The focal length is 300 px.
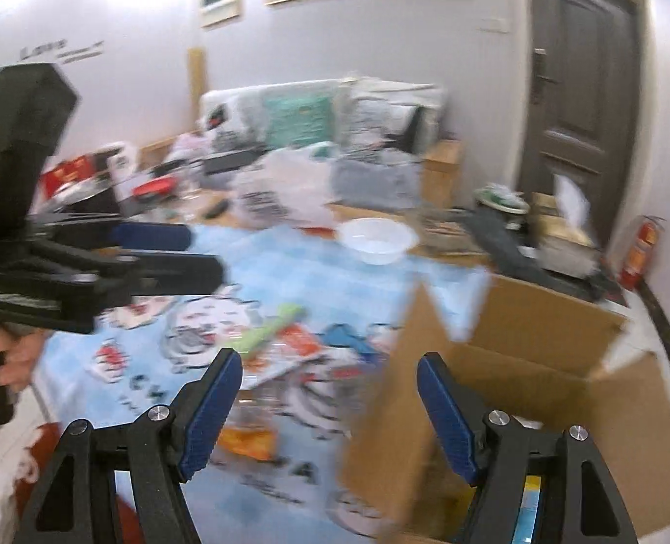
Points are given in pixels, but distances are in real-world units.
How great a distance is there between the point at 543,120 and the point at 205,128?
2.326m

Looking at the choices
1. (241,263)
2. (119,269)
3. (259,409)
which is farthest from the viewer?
(241,263)

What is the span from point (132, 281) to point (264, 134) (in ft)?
6.499

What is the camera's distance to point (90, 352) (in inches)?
12.78

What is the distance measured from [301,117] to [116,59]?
55.25 inches

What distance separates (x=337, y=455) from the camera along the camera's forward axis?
0.252 meters

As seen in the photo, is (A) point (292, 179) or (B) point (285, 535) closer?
(B) point (285, 535)

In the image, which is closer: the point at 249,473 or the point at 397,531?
the point at 397,531

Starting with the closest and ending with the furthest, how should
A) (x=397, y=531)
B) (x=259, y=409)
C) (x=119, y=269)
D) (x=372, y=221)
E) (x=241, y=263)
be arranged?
(x=119, y=269), (x=397, y=531), (x=259, y=409), (x=241, y=263), (x=372, y=221)

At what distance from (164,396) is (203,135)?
213.3 cm

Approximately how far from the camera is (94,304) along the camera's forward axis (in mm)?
89

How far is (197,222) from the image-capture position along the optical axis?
2.246 feet

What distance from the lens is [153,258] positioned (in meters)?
0.122

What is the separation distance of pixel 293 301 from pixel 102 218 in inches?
12.35

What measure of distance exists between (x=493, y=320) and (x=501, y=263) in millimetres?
252

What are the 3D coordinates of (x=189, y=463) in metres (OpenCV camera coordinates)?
(-0.038, 0.051, 0.061)

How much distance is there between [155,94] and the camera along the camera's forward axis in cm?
164.6

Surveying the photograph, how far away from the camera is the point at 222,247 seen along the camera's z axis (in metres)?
0.536

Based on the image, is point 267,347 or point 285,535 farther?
point 267,347

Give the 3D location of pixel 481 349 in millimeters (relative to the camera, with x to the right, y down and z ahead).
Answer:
(118, 62, 216)

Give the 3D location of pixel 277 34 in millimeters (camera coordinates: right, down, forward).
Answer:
(-377, -1622, 1555)

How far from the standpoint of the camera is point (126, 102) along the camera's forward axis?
145.3cm

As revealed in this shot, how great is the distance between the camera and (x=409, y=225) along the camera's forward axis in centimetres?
59.3
